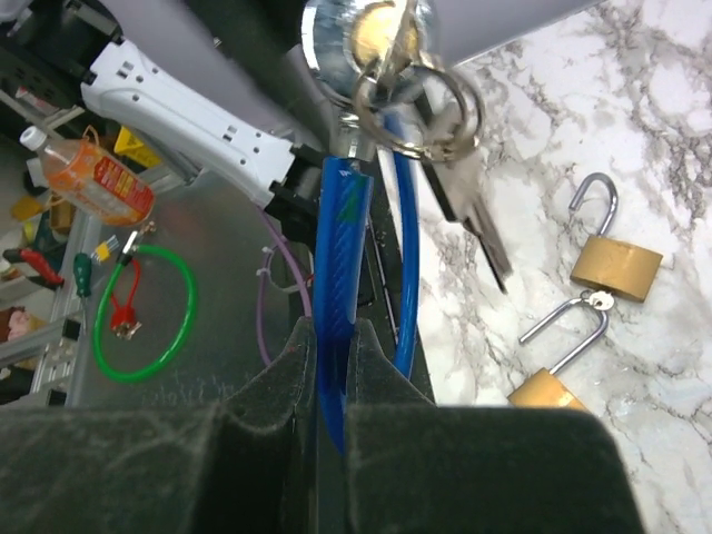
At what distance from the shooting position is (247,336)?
56.3 centimetres

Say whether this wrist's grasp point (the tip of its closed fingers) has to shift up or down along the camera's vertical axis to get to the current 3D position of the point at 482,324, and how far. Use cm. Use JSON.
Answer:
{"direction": "down", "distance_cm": 3.7}

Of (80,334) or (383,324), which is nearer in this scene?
(383,324)

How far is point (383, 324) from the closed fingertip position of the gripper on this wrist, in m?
0.356

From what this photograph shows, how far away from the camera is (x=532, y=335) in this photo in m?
0.429

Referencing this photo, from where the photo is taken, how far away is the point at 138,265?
709mm

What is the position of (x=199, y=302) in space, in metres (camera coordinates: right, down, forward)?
(-0.228, 0.047, 0.623)

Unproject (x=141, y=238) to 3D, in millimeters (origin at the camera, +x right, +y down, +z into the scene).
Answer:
(-368, -52, 737)

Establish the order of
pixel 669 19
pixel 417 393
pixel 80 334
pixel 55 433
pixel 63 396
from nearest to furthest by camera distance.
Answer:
pixel 55 433 < pixel 417 393 < pixel 669 19 < pixel 63 396 < pixel 80 334

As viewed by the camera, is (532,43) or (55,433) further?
(532,43)

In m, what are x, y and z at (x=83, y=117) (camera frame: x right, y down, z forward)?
(-1.355, -0.749, 2.127)

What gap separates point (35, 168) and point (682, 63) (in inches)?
94.38

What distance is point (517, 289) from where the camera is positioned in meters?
0.457

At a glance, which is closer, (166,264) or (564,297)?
(564,297)

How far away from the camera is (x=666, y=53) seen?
518 millimetres

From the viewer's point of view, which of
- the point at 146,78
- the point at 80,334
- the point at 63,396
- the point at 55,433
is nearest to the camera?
the point at 55,433

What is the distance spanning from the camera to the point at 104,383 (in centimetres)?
62.3

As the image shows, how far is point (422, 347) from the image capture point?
1.543 feet

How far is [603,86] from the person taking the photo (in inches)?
20.93

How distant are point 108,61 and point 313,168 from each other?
0.683 feet

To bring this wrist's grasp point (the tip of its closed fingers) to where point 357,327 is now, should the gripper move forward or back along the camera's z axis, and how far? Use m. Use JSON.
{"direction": "back", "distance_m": 0.021}

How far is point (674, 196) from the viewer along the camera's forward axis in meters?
0.438

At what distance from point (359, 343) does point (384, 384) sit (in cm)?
2.8

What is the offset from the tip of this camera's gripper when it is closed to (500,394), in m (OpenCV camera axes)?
(0.141, 0.100, 0.268)

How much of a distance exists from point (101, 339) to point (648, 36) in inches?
34.01

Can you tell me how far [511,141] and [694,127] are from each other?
189 mm

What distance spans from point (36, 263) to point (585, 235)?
0.829 m
